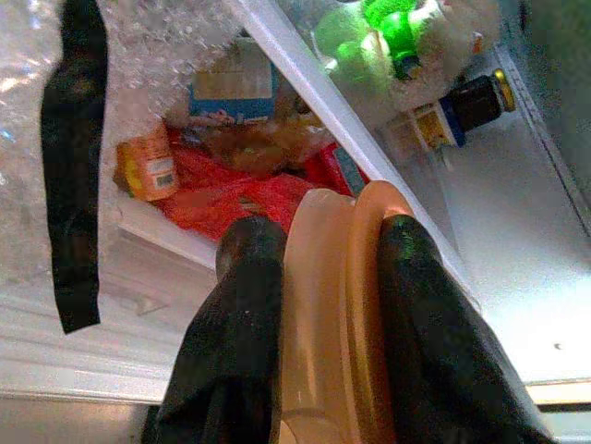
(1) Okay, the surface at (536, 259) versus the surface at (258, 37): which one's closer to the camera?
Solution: The surface at (258, 37).
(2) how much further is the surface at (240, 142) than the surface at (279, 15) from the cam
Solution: 199 mm.
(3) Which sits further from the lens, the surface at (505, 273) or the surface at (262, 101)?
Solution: The surface at (505, 273).
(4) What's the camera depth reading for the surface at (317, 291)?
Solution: 71 mm.
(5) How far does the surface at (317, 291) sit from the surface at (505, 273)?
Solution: 488 mm.
